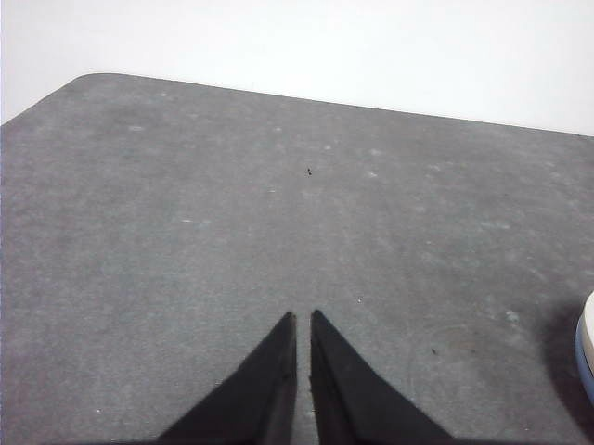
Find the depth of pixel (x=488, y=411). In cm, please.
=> It's about 25cm away.
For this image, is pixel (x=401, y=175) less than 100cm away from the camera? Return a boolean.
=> true
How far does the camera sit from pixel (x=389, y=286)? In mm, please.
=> Around 331mm.
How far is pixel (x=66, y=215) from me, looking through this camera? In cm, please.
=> It's about 35cm away.
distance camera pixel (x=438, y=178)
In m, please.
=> 0.52m.
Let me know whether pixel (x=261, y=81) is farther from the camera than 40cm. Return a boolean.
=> true
